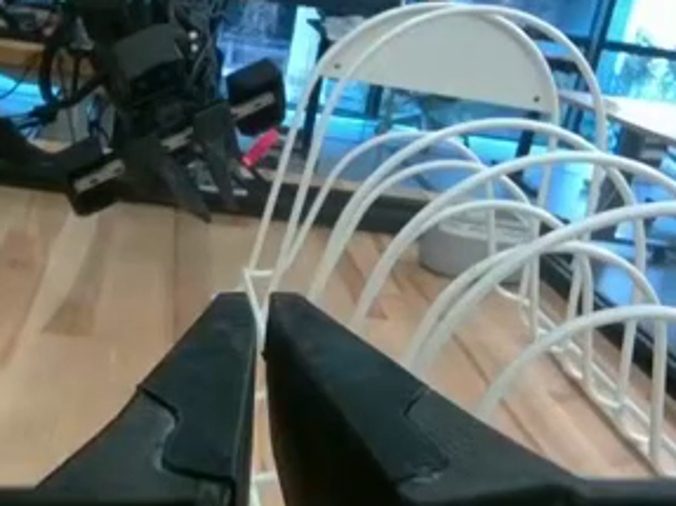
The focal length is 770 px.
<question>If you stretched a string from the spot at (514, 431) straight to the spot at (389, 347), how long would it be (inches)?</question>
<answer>4.1 in</answer>
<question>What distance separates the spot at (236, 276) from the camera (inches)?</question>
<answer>24.5 in</answer>
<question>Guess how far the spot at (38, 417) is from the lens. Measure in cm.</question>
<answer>39.2 cm</answer>
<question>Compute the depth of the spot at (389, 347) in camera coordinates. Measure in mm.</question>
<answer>563 mm</answer>
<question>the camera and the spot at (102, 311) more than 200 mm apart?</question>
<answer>yes</answer>
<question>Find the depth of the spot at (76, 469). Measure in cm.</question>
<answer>6.0 cm</answer>
